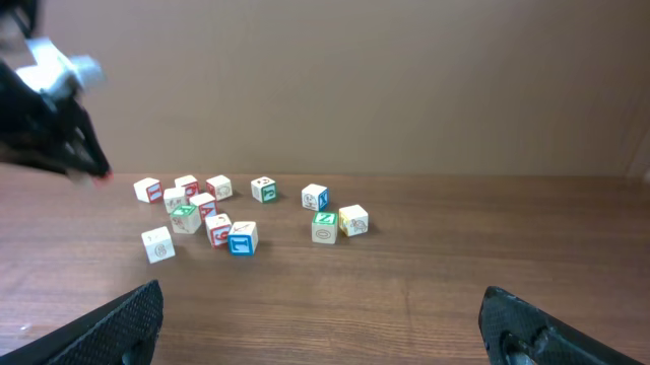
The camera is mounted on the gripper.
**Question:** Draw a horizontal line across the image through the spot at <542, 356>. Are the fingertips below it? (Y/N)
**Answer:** N

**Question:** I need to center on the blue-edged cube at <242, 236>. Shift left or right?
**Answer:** left

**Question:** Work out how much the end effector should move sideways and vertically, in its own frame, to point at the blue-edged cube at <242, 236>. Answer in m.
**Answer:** left: 0.101m, then down: 0.161m

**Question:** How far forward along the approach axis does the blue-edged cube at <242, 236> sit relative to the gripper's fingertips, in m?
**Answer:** 0.272m

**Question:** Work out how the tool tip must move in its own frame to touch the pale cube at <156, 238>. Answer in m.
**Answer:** left: 0.203m, then down: 0.159m, then forward: 0.262m

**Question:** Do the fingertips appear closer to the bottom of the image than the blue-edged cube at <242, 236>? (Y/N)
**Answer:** Y

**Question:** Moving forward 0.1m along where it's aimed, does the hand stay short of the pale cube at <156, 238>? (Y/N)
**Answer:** Y

